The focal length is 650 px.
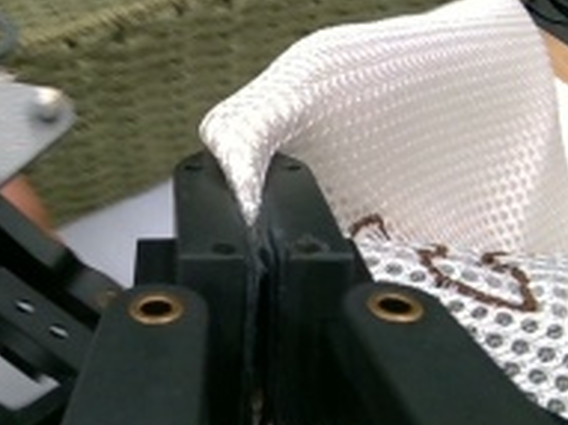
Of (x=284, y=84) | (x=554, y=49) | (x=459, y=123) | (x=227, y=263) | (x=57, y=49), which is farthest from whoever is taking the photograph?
(x=554, y=49)

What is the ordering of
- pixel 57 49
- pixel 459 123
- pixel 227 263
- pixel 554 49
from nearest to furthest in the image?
pixel 227 263
pixel 459 123
pixel 57 49
pixel 554 49

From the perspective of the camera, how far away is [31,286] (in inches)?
5.86

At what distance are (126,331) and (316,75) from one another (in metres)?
0.083

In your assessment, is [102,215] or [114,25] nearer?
[114,25]

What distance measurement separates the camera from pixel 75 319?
0.149 meters

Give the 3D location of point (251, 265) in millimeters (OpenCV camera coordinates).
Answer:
(-4, 7, 82)

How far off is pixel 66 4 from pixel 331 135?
341 millimetres

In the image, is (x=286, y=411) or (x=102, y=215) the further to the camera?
(x=102, y=215)

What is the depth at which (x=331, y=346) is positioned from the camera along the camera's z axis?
0.075 m

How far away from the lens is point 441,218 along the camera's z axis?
18.5 cm

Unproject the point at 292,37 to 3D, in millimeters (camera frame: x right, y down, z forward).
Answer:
(4, -87, 320)

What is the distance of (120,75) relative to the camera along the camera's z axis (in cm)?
26.5

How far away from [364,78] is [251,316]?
80mm

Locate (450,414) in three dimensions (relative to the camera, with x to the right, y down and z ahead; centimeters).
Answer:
(1.3, 1.6, 5.7)

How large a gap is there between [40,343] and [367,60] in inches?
3.80

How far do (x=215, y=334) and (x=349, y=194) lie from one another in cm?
8.4

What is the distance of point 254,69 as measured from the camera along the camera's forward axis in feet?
1.046

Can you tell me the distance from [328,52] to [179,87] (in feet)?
0.549

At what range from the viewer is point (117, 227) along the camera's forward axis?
32.1 centimetres

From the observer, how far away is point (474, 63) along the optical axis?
0.585 feet

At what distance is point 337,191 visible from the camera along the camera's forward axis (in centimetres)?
15.4

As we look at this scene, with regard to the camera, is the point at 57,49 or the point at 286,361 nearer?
the point at 286,361
